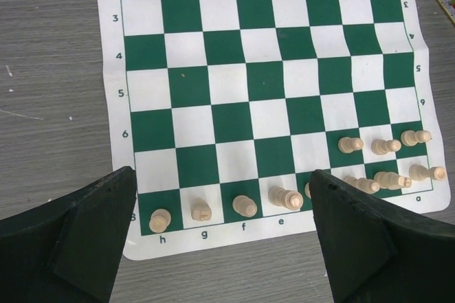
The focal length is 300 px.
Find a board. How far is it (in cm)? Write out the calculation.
Pixel: (265, 76)
Edge pixels: (109, 117), (428, 77)
Size in pixels = sqrt((428 - 109)**2 + (117 - 77)**2) = 321 px
True size ~ 33.2 cm
Depth = focal length * true size / size in pixels = 300 * 33.2 / 321 = 31.0 cm
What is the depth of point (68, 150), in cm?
25.9
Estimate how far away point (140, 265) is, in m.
0.26
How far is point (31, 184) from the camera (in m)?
0.25
